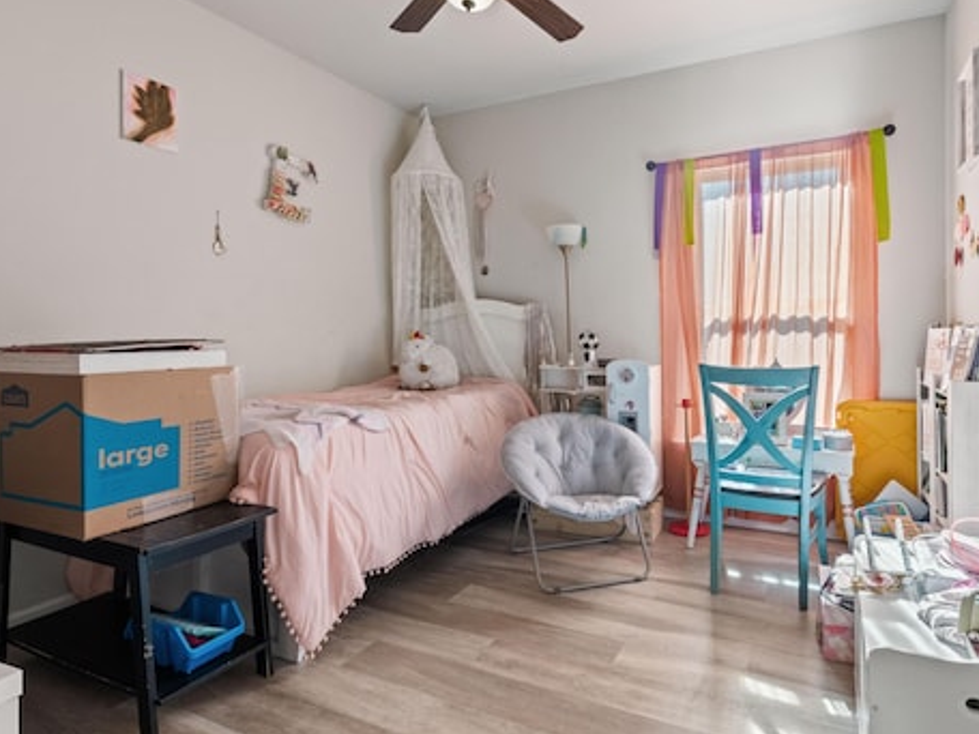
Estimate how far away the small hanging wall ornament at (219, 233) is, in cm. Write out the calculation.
Edge pixels: (219, 211), (219, 255)
Actual size ≈ 22.3 cm
Size in pixels = 255 - 211 = 44 px
Focal length ≈ 560 px
Depth = focal length × actual size / size in pixels = 560 × 22.3 / 44 = 283.8 cm
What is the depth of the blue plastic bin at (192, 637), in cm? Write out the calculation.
Edge pixels: (149, 627), (246, 627)
Actual size ≈ 29.6 cm
Size in pixels = 246 - 149 = 97 px
Depth = focal length × actual size / size in pixels = 560 × 29.6 / 97 = 170.9 cm
